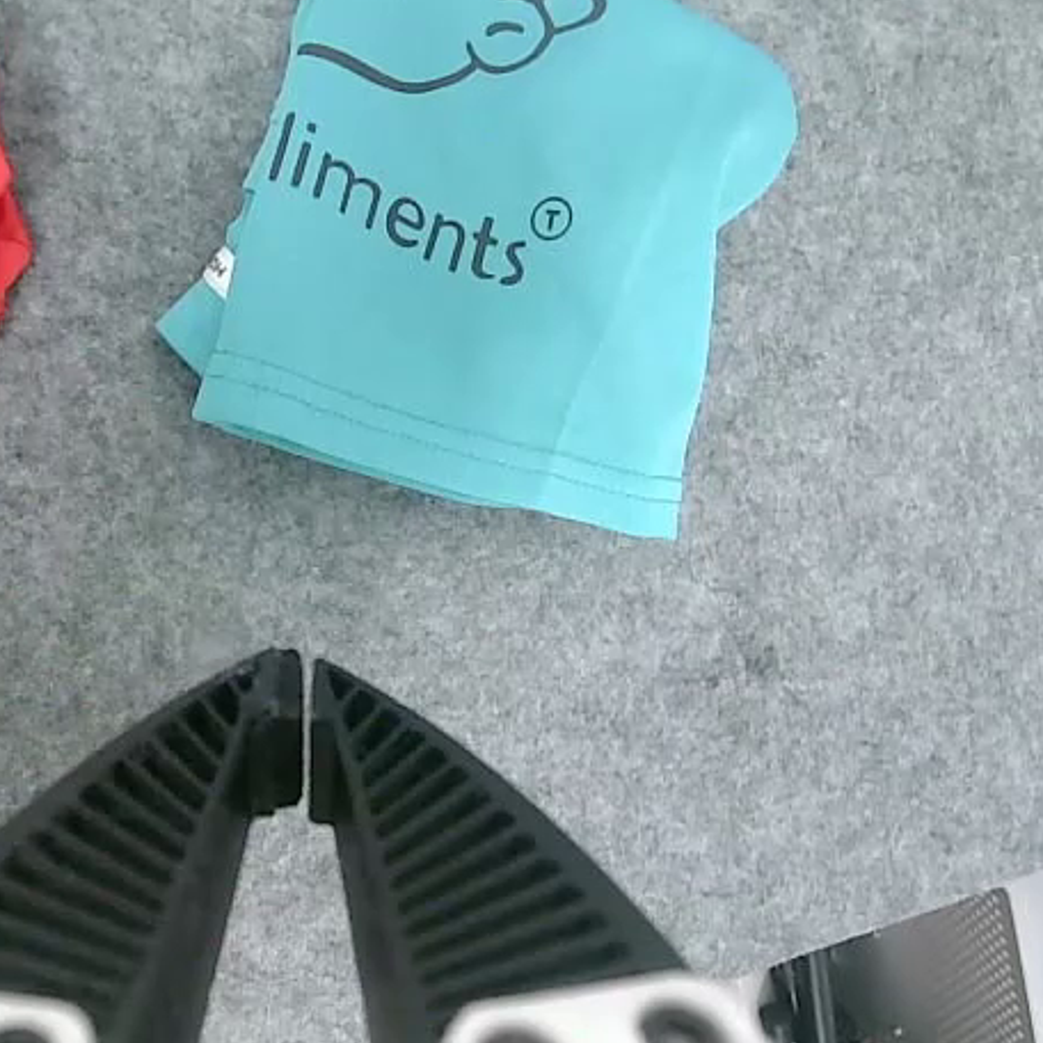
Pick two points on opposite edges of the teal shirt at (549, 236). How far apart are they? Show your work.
True size ≈ 13.0 cm
Edges: (261, 151), (712, 285)
Size in pixels = √((712 - 261)² + (285 - 151)²) = 470 px
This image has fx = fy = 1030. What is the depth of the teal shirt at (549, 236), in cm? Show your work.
Distance = focal length · true size / size in pixels = 1030 · 13.0 / 470 = 28.5 cm
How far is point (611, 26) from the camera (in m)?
0.300
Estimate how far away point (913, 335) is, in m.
0.365
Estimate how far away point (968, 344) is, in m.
0.374
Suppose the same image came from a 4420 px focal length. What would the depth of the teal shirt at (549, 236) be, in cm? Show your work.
Distance = focal length · true size / size in pixels = 4420 · 13.0 / 470 = 122.3 cm
